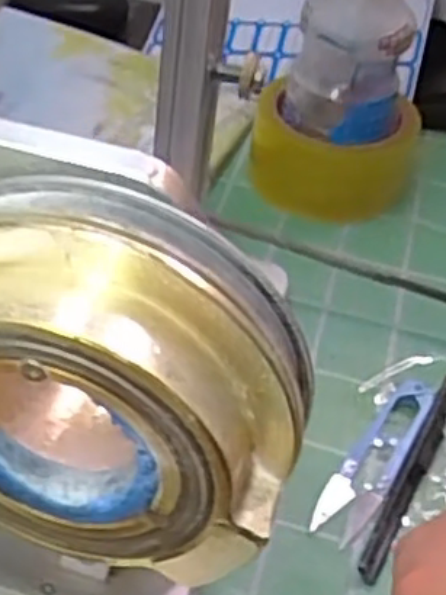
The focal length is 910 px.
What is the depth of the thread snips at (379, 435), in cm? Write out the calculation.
Endpoints: (422, 383), (314, 532)
True size ≈ 8.7 cm
Size in the image = sqrt((422 - 314)^2 + (532 - 383)^2) = 184 px
Depth = focal length * true size / size in the image = 910 * 8.7 / 184 = 43.0 cm
